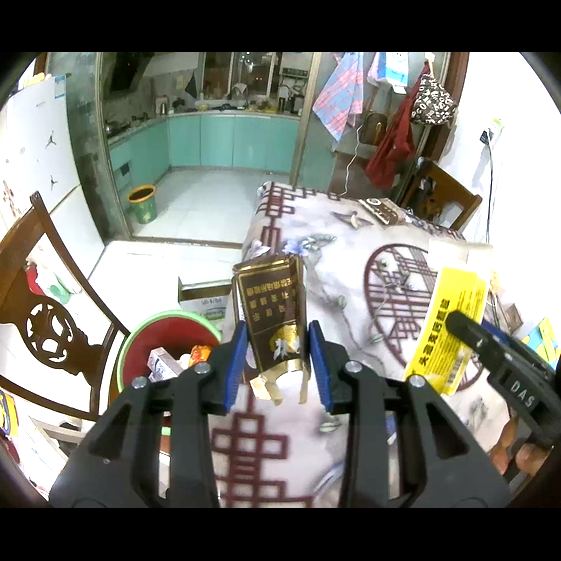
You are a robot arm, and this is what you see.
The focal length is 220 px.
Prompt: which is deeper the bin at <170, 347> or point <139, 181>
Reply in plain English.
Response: Point <139, 181>.

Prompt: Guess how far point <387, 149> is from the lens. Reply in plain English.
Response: Point <387, 149> sits about 849 millimeters away.

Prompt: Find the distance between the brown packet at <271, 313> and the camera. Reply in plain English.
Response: 121 millimeters, roughly.

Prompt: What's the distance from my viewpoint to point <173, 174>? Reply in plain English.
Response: Depth: 2218 millimeters.

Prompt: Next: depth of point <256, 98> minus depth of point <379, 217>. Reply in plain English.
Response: Point <256, 98> sits 1483 millimeters further back.

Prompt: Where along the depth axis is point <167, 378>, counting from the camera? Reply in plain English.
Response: Its depth is about 381 millimeters.

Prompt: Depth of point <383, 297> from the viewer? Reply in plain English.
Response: The depth is 410 millimeters.

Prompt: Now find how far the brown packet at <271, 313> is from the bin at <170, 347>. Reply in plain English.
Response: Straight line: 441 millimeters.

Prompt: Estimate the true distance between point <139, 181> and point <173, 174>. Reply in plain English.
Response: Best guess: 626 millimeters.

